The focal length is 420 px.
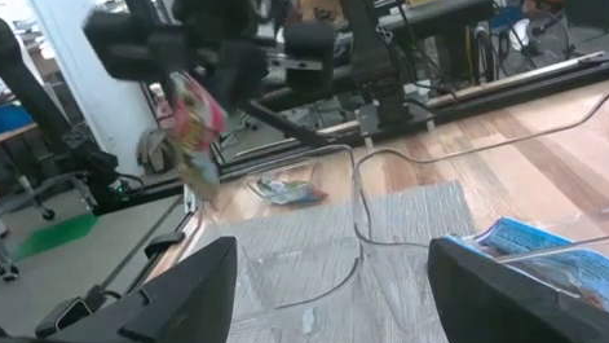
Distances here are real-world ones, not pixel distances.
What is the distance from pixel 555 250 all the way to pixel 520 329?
29.6cm

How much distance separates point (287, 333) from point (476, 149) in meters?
0.386

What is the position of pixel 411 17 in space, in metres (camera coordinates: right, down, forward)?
(0.320, -0.459, 1.273)

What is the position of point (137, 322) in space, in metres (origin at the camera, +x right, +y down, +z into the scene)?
(-0.025, 0.023, 0.061)

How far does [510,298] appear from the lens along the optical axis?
0.073 m

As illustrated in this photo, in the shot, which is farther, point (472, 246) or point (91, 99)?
point (91, 99)

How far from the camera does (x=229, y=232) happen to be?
1.973 feet

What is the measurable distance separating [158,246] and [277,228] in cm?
20.0

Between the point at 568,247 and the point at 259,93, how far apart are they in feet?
0.866

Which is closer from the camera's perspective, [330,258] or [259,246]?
[330,258]

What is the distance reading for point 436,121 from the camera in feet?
2.465

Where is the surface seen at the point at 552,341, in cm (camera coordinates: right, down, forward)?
(3.7, 2.5, 6.3)

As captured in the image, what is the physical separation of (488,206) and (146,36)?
37.6cm

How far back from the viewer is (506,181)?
19.47 inches

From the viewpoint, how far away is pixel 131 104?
173.99 inches

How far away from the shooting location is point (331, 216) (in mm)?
550

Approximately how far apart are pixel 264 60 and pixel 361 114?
525mm

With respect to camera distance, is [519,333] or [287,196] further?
[287,196]

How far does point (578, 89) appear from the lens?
2.267 feet

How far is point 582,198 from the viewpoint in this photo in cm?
42.0

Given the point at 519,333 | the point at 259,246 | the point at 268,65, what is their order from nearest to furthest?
the point at 519,333, the point at 268,65, the point at 259,246

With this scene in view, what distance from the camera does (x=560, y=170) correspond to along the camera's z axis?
48.1cm

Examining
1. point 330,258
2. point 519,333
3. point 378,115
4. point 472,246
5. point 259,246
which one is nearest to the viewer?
point 519,333
